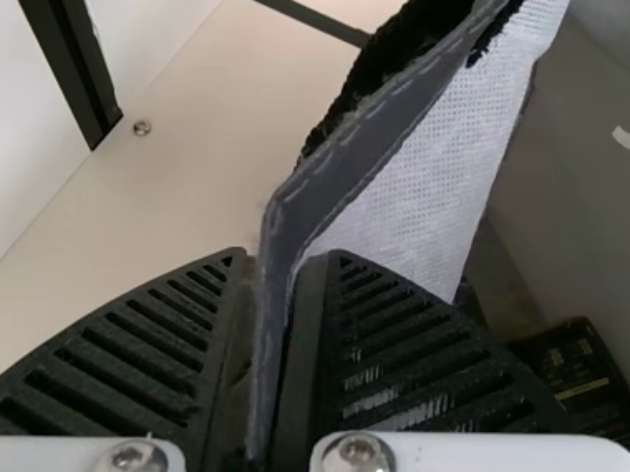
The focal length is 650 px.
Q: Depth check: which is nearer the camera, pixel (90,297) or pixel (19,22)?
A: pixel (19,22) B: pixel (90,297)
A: A: pixel (19,22)
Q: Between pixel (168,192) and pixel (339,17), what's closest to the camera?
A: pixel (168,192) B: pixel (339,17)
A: A: pixel (168,192)
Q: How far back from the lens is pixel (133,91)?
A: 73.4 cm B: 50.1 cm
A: B: 50.1 cm
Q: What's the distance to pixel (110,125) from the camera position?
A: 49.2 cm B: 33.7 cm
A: A: 49.2 cm
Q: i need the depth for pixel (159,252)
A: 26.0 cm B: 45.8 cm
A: B: 45.8 cm
